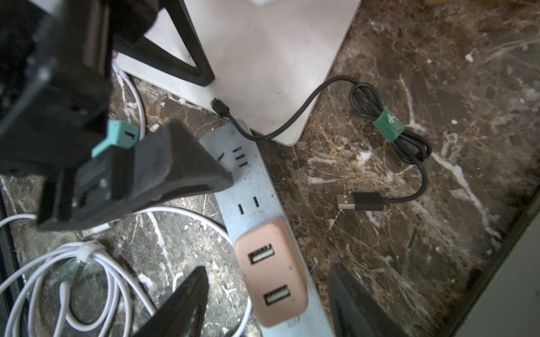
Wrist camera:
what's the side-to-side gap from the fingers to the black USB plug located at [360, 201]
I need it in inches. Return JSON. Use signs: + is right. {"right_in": 2.8}
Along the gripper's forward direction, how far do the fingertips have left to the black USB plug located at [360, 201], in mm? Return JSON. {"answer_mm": 59}
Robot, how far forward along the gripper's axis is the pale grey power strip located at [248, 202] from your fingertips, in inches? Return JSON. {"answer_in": 2.1}
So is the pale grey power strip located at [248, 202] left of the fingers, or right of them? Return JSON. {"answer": "left"}
